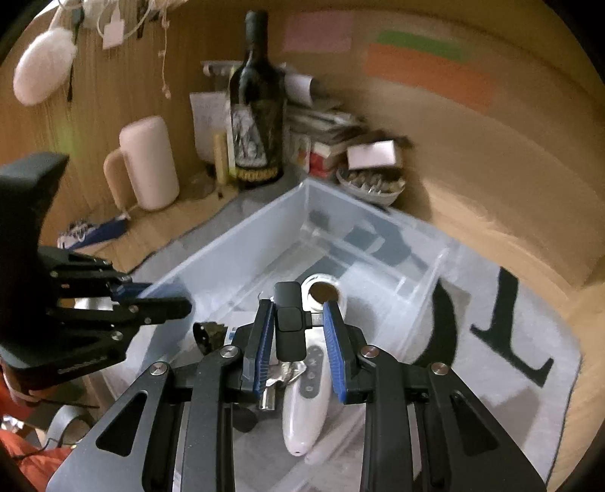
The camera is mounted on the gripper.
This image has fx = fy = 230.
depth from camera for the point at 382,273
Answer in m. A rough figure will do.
From where the picture was taken, the point at 382,273 is about 0.25 metres away.
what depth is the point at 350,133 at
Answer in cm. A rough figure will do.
The camera is separated from the point at 350,133 by 31 centimetres.
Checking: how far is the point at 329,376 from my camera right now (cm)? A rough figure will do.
The depth of the point at 329,376 is 16 centimetres.
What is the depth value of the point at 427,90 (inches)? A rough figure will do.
Looking through the camera, the point at 427,90 is about 10 inches away.
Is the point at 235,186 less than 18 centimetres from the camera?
no
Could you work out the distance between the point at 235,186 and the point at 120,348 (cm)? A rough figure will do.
The 3D distance between the point at 235,186 and the point at 120,348 comes to 35 centimetres.
